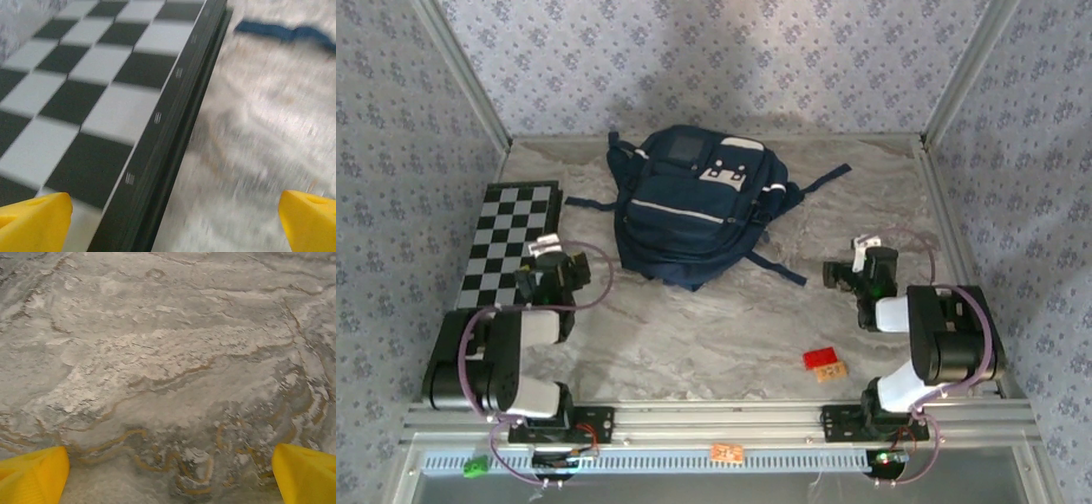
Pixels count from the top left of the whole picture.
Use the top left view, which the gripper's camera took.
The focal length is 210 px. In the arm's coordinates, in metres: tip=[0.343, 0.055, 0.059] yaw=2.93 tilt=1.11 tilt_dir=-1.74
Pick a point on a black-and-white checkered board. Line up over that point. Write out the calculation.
Black-and-white checkered board: at (95, 78)
Going straight down, the gripper lands at: (176, 224)
Error right in the image ~ -0.056 m
Error up in the image ~ 0.091 m
Image right, in the arm's axes = (cos(yaw), sin(yaw)) = (cos(2.93), sin(2.93)) = (-0.978, 0.210)
Image up, in the arm's axes = (-sin(yaw), cos(yaw)) = (-0.210, -0.978)
Move = error right * image right + error up * image up = -0.056 * (-0.978, 0.210) + 0.091 * (-0.210, -0.978) = (0.036, -0.101) m
New position = tip + move = (0.343, 0.055) + (0.036, -0.101) = (0.379, -0.046) m
Distance to move = sqrt(0.036**2 + (-0.101)**2) = 0.107 m
Lined up already (within 0.02 m)? 0.107 >= 0.02, so no
